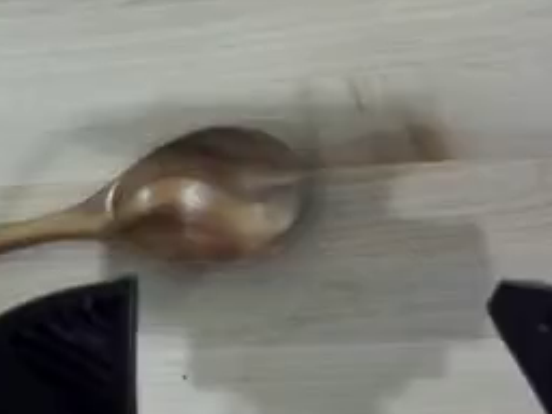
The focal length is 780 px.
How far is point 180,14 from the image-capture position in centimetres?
41.3

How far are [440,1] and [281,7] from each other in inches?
3.13

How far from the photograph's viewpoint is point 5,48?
0.41 metres

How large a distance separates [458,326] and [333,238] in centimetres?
7.8

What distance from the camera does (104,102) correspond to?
1.350ft

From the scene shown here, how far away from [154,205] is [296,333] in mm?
103

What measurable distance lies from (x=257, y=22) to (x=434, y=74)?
3.68 inches

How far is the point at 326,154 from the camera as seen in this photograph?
419 mm

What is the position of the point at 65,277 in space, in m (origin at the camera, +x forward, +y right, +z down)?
(0.410, -0.113, 0.038)

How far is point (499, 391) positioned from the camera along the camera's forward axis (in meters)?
0.42

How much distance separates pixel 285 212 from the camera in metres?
0.40

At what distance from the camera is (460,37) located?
16.60 inches

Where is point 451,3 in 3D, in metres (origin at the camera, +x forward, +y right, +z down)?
(0.421, 0.086, -0.102)

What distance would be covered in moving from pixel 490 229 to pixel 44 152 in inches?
9.25

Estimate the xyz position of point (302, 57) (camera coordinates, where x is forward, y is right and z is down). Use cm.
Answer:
(41.7, 1.3, -7.7)

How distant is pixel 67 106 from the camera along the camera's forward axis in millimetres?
410

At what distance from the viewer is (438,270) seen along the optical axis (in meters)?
0.42

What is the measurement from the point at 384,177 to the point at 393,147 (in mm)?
16
